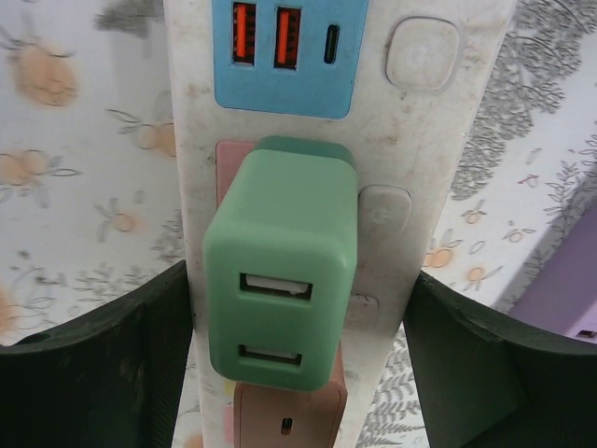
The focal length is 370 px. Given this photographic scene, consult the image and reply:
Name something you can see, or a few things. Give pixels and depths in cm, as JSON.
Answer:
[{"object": "green plug", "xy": [280, 271], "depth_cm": 5.9}, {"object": "blue USB block", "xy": [289, 56], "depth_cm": 8.5}, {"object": "white power strip", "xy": [438, 140], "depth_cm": 9.3}]

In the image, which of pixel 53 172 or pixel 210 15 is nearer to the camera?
pixel 210 15

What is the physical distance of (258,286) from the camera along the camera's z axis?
64mm

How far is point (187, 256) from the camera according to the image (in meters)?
0.119

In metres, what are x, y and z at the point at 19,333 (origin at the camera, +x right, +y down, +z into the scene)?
(-0.133, 0.053, 0.174)

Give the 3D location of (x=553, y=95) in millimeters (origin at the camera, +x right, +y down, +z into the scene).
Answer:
(101, -50, 141)

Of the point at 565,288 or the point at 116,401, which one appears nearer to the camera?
the point at 116,401

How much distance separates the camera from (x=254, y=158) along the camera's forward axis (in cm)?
8.0

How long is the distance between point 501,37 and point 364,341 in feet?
0.342

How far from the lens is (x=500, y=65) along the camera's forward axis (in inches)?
5.24

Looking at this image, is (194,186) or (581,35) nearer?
(194,186)

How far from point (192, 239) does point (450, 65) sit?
0.085 metres

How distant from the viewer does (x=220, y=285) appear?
0.206 feet

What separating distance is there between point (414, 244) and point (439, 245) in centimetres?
7.1

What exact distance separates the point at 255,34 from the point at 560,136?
0.454 ft

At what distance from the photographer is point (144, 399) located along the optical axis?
97 millimetres

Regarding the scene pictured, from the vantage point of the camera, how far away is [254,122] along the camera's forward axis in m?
0.093

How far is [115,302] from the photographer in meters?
0.100
